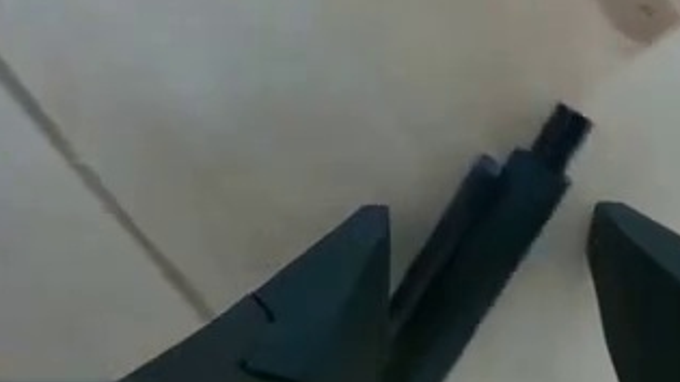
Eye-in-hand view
**Can you measure the dark pen at pixel (x=514, y=195) to the spot at pixel (x=599, y=288), in mm?**
19

**Depth estimate for the dark pen at pixel (x=514, y=195), please. [mm]**
103

**Work out how far the spot at pixel (x=186, y=100) is from the spot at pixel (x=650, y=372). [mm]**
75

**Find the depth of the spot at pixel (x=186, y=100). [mm]**
108

**Depth to the spot at pixel (x=327, y=143), please. [mm]**
107

